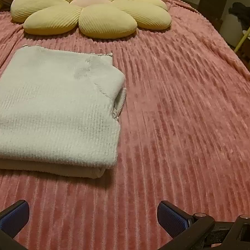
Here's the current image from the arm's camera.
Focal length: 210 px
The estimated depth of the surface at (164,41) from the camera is 0.51 meters.
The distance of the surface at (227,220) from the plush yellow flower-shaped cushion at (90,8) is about 0.58 meters.
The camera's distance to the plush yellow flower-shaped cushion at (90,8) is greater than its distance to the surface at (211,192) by 0.26 meters.
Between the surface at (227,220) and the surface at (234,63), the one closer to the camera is the surface at (227,220).
